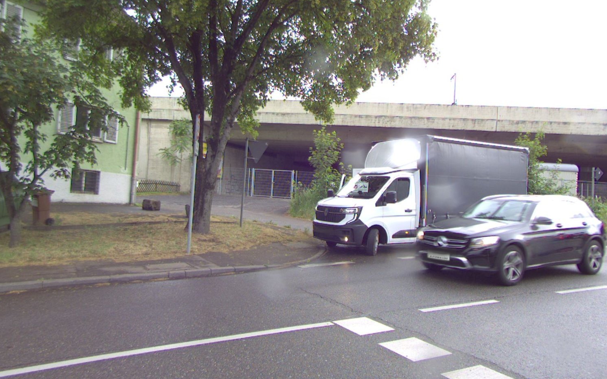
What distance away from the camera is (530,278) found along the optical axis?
7692 millimetres

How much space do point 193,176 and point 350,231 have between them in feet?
15.3

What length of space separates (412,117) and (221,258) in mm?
24312

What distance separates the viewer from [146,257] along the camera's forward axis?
8379mm

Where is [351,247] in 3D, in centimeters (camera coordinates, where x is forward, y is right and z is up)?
(1116, 131, -154)

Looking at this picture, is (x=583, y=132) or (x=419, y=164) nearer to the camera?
(x=419, y=164)

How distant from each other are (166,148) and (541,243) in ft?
93.6

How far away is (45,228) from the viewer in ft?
32.2

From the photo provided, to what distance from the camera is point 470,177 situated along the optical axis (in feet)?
41.2

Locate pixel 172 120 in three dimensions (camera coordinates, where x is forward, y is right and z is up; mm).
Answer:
(31283, -10357, 5206)

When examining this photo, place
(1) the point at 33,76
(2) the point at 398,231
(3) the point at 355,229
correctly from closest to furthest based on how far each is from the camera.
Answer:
1. (1) the point at 33,76
2. (3) the point at 355,229
3. (2) the point at 398,231

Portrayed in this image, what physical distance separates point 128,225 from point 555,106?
29.6 metres

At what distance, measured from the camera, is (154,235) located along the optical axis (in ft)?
33.9

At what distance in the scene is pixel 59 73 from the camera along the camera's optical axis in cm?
671

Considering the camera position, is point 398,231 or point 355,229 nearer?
point 355,229

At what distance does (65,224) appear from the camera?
10383 millimetres

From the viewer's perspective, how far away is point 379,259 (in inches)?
414

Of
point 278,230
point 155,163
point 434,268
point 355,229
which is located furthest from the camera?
point 155,163

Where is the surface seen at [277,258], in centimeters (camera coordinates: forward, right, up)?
(911, -60, -151)

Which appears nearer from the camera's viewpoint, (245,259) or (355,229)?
(245,259)

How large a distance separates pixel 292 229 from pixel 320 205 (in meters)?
2.42

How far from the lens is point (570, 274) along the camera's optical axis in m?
8.32

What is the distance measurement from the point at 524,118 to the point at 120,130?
2653cm
